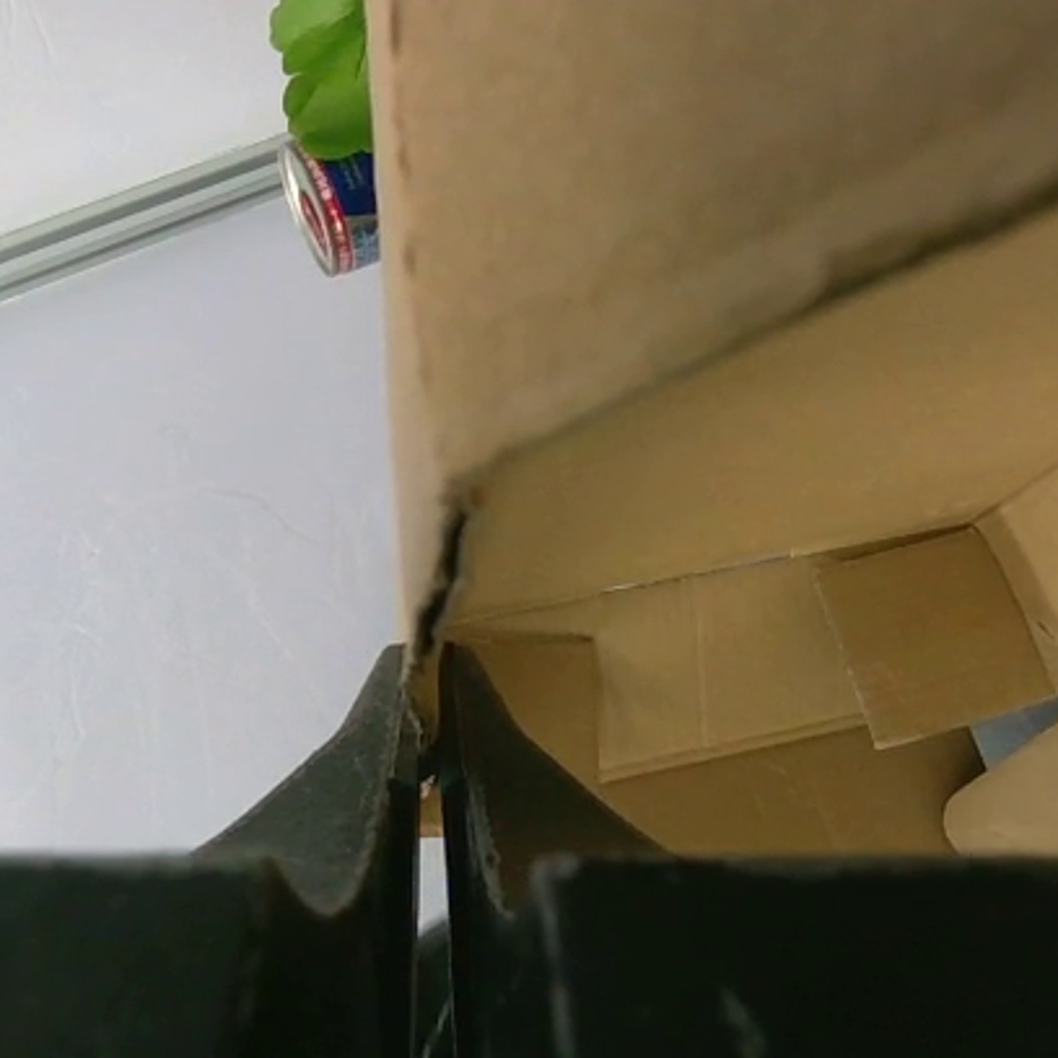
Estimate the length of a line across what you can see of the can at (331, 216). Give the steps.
Actual size: about 4.1 cm
Opposite edges: (326, 161), (337, 274)
Size in pixels = sqrt((337 - 326)^2 + (274 - 161)^2) = 114 px
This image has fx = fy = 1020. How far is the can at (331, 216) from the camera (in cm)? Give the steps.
Distance from the camera = focal length * actual size / size in pixels = 1020 * 4.1 / 114 = 36.7 cm
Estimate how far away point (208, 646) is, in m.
0.675
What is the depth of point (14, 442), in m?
0.692
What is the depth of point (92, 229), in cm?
71.0
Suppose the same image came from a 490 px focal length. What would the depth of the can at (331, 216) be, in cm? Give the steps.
Distance from the camera = focal length * actual size / size in pixels = 490 * 4.1 / 114 = 17.6 cm
